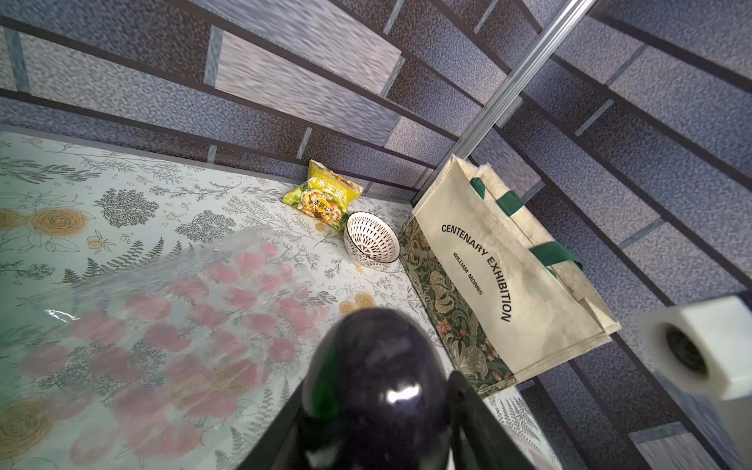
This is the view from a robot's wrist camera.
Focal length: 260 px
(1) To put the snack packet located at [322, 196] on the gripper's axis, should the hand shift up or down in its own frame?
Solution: down
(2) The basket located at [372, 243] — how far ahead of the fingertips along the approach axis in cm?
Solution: around 40.1 cm
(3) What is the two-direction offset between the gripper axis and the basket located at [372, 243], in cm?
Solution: 1.5 cm left, 16.9 cm down
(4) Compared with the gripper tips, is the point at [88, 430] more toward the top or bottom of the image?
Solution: bottom
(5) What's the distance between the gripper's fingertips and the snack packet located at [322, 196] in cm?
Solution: around 43.1 cm
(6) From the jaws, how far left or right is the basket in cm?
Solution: 1.5 cm left
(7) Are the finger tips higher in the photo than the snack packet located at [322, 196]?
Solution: no
